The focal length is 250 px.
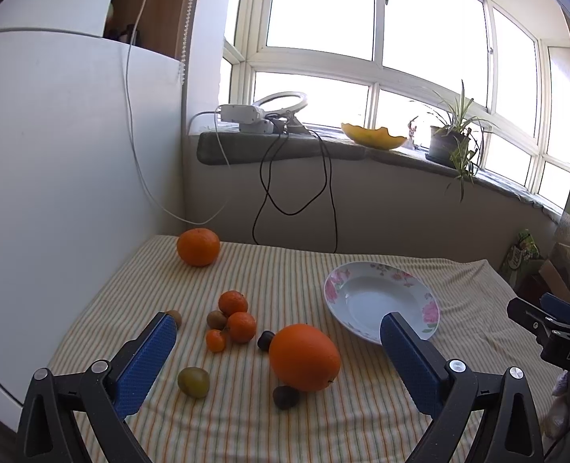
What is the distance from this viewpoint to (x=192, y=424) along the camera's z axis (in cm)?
16.0

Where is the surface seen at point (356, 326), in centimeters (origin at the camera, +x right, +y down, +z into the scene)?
(9.2, 11.9, 28.6)

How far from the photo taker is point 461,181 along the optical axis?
47.1 cm

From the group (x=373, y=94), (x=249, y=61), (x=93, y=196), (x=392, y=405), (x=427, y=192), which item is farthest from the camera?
(x=373, y=94)

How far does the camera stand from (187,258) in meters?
0.369

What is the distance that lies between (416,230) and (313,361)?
58.8 cm

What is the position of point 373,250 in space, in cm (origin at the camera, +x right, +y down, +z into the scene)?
(25.6, 5.4, 67.3)

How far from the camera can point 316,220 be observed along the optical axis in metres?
0.636

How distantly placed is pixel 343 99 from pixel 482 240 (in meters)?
0.983

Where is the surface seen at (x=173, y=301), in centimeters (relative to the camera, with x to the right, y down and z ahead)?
(-15.6, 9.7, 30.7)

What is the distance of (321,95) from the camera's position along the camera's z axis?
3.829 feet

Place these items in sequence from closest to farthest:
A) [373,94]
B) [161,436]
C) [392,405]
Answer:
[161,436] → [392,405] → [373,94]

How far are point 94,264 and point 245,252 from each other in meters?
0.264

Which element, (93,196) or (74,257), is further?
(93,196)

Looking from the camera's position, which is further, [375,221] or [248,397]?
[375,221]

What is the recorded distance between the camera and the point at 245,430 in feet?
0.537

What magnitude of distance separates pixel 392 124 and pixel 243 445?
4.807 ft

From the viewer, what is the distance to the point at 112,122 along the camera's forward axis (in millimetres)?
283

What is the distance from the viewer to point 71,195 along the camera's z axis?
22.5 cm

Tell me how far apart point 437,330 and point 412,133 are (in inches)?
45.26

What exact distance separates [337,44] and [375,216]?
3.377ft

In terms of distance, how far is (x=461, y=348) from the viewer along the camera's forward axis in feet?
0.829
